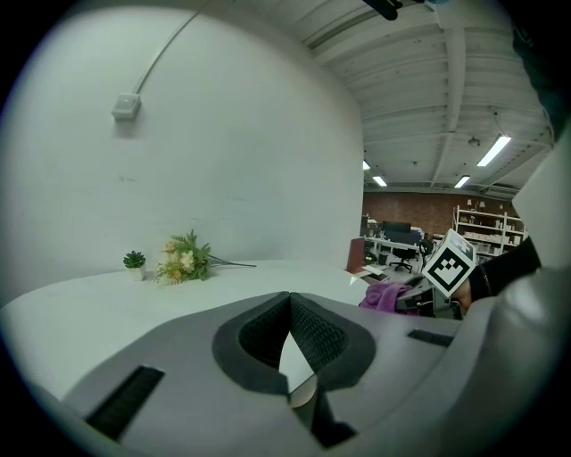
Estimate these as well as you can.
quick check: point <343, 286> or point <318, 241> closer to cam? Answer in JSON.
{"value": "point <343, 286>"}
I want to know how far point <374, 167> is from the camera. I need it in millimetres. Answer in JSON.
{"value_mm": 3429}
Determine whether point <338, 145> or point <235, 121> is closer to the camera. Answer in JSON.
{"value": "point <235, 121>"}
